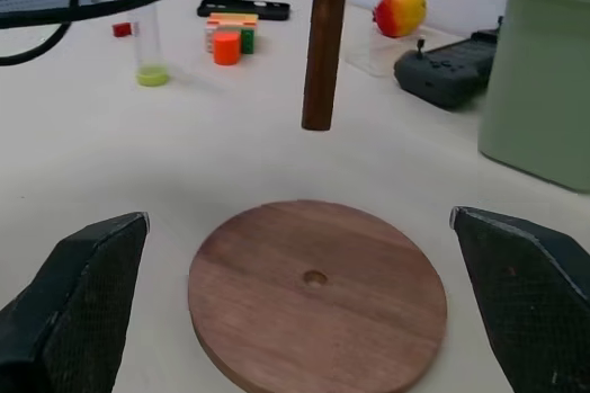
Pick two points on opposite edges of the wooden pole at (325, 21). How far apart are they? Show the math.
True size ≈ 1.2 cm
Opposite edges: (312, 20), (343, 23)
Apparent size = √((343 − 312)² + (23 − 20)²) = 31 px
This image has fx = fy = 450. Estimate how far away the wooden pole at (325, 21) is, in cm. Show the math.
Distance = focal length × true size ÷ apparent size = 450 × 1.2 ÷ 31 = 17.4 cm
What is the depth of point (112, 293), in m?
0.079
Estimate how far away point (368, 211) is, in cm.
31.8
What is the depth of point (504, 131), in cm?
35.7
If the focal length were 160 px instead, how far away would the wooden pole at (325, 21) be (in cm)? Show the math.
Distance = focal length × true size ÷ apparent size = 160 × 1.2 ÷ 31 = 6.2 cm
